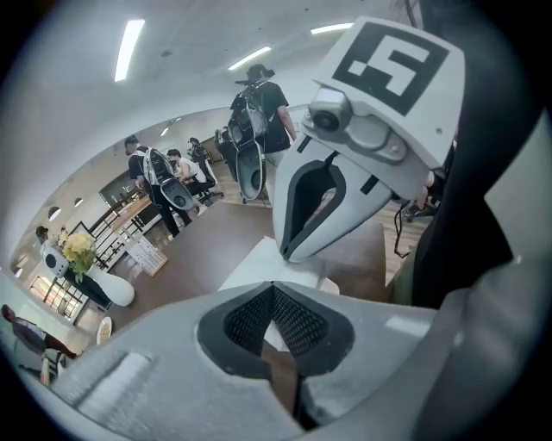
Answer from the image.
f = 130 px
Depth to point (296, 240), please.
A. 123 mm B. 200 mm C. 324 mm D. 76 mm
A

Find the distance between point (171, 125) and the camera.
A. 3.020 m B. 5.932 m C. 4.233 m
A

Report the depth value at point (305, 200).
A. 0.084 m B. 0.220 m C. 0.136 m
C

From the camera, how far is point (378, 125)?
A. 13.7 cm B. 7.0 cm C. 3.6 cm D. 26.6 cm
B

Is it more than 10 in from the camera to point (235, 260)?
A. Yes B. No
A

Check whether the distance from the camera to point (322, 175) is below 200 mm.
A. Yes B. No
A

